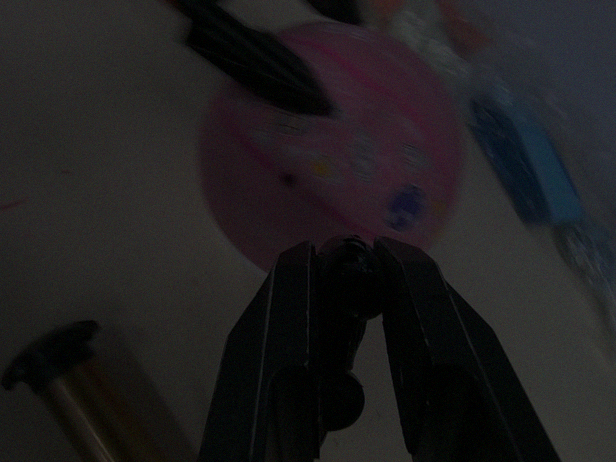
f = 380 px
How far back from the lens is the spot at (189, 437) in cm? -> 21.8
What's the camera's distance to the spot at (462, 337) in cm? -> 6.3
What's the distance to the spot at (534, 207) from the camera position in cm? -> 48.1
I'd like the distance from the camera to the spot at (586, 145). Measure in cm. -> 61.3
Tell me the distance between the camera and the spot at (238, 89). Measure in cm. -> 18.5
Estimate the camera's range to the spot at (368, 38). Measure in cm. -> 18.8
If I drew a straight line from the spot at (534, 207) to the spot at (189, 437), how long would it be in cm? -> 47.8
